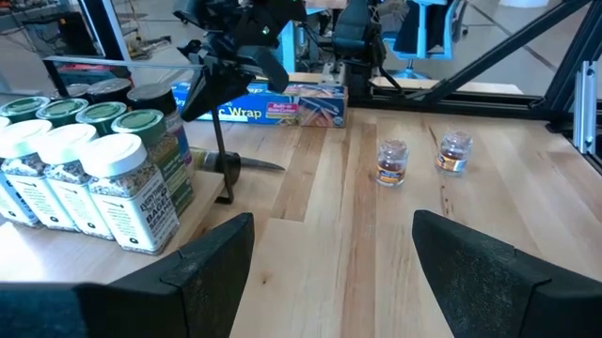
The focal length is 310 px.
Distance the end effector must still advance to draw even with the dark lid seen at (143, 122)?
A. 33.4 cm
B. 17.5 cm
B. 17.5 cm
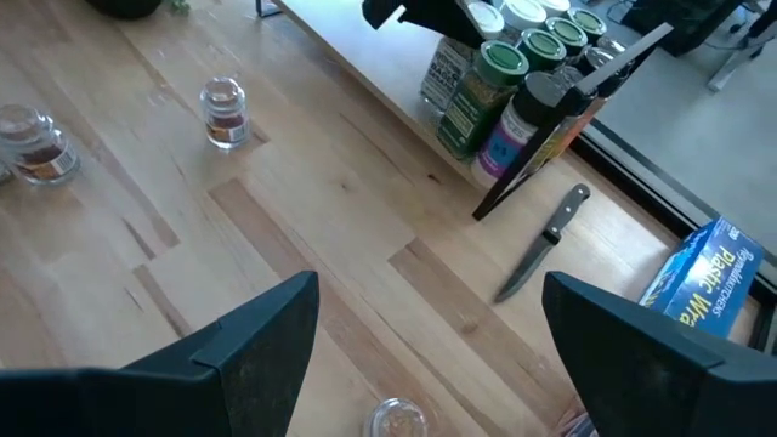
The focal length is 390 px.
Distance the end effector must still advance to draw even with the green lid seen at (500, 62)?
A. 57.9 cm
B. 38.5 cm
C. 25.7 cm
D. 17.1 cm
C. 25.7 cm
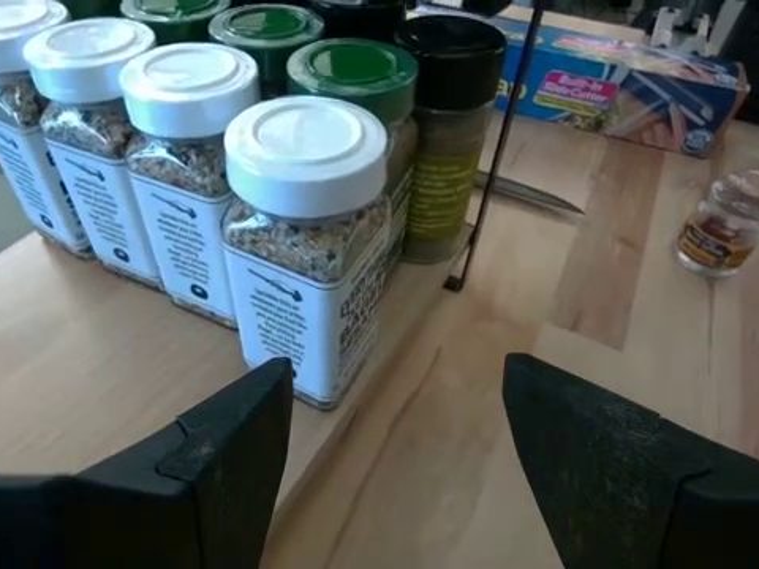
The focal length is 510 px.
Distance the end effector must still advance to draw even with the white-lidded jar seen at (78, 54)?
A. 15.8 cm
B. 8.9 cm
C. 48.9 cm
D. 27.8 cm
B. 8.9 cm
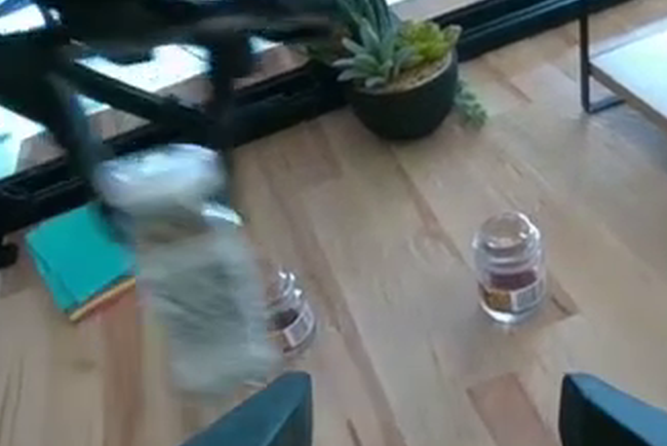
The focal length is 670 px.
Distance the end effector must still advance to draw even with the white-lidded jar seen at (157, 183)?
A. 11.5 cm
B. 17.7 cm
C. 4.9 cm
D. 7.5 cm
B. 17.7 cm
